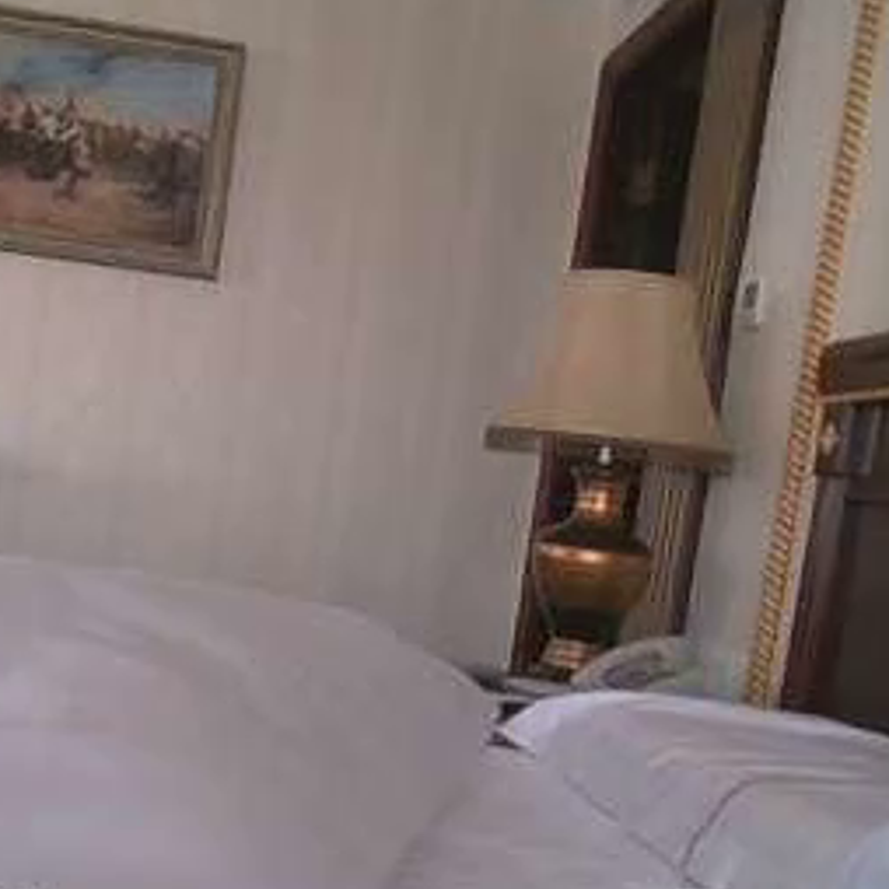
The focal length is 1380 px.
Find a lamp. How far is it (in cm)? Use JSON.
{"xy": [617, 383], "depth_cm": 227.6}
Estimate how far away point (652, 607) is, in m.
2.570
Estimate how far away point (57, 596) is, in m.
0.680
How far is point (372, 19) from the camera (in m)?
3.535
